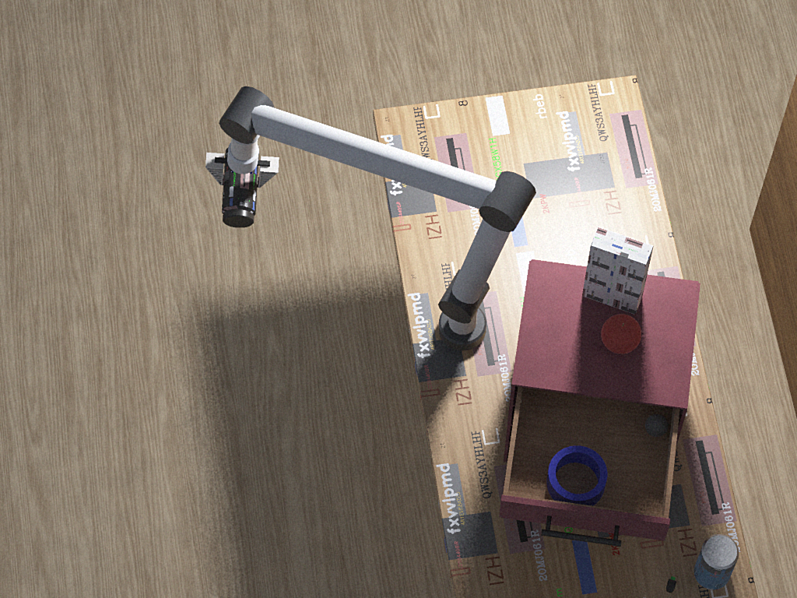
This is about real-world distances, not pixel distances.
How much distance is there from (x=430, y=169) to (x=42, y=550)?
1622 mm

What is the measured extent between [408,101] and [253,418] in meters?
0.92

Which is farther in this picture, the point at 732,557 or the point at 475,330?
the point at 475,330

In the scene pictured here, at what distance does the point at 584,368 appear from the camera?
3.66 m

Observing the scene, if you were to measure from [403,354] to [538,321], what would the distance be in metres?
1.27

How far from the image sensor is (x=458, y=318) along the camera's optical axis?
395.7 cm

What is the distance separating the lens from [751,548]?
4.73m

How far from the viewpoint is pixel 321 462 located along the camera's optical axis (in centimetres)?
482.6

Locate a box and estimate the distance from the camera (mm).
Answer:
(616,270), 3590 mm

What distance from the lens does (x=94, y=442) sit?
15.913ft

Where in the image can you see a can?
[716,561]

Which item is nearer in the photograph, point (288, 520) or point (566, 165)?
point (566, 165)

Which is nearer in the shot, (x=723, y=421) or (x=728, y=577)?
(x=728, y=577)

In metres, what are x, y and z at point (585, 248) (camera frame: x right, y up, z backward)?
(0.366, 0.098, -4.167)

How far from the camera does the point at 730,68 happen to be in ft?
17.32

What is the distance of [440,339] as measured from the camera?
4.08 meters

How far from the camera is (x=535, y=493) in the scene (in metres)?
3.65

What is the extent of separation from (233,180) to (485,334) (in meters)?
0.56

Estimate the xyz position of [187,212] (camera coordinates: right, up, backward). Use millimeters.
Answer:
(-507, 206, -5109)
